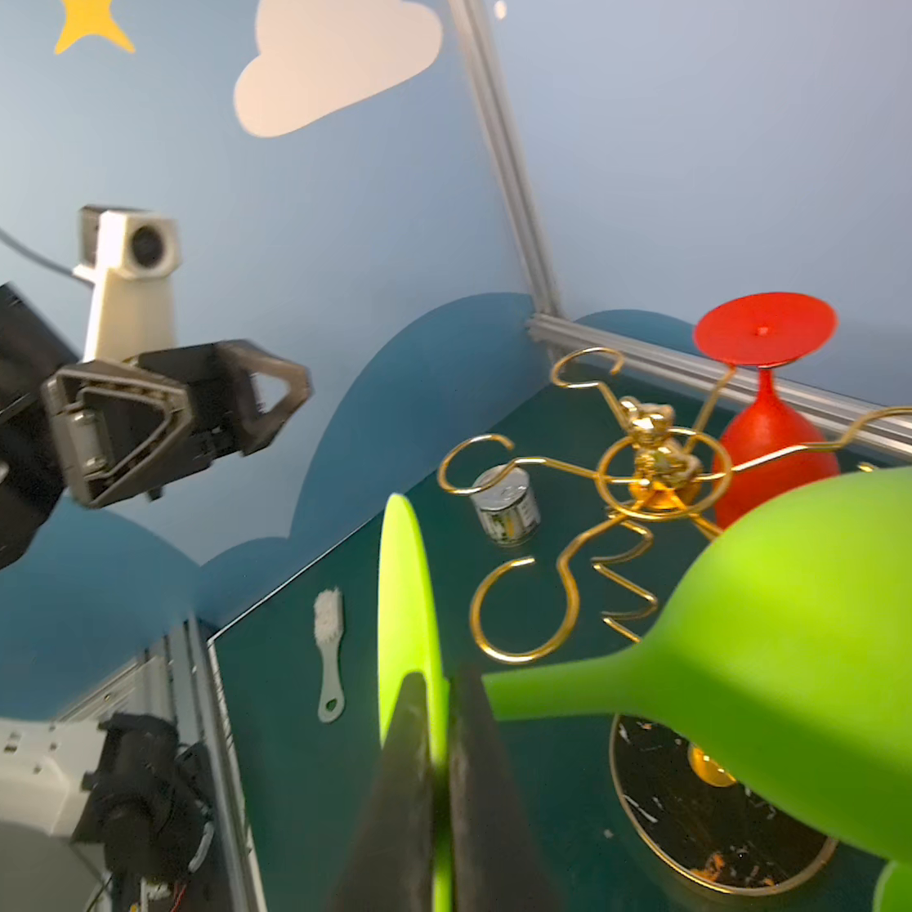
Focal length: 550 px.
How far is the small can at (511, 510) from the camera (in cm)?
64.6
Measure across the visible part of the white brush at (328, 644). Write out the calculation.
Real span ≈ 15.3 cm
Endpoints: (327, 590), (330, 722)
Span in pixels = √((330 - 327)² + (722 - 590)²) = 132 px
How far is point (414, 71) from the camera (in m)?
0.777
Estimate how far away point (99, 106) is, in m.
0.622
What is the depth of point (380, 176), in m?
0.790
